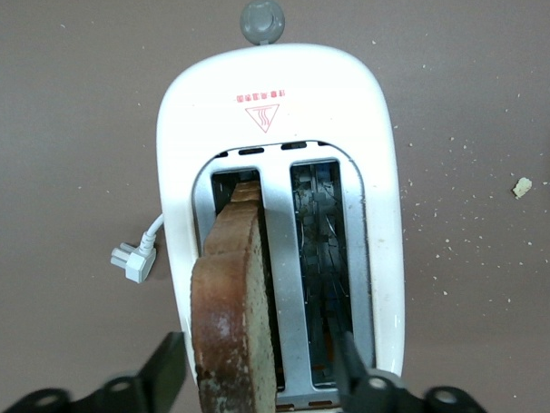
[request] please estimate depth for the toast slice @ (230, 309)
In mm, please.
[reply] 122
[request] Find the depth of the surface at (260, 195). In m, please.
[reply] 0.195
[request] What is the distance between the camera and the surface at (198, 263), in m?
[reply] 0.134
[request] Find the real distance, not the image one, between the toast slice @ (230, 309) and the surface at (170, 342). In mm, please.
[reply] 40
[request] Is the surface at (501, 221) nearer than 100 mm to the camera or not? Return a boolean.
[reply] false
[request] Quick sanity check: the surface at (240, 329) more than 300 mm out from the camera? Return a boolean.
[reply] false
